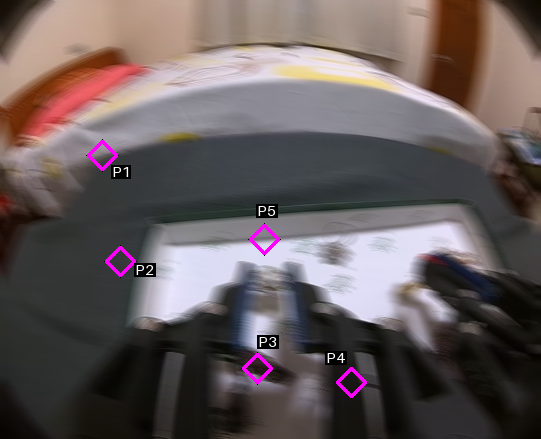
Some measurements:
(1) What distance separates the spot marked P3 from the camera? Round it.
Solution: Looks like 4 inches.
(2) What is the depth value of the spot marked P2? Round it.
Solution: I'd say 7 inches.
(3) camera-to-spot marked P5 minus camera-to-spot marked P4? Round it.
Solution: Close to 5 inches.
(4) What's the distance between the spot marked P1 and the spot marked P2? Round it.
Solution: I'd say 15 inches.
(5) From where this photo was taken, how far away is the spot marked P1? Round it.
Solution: The camera is 15 inches from the spot marked P1.
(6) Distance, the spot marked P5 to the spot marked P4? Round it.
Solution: roughly 6 inches
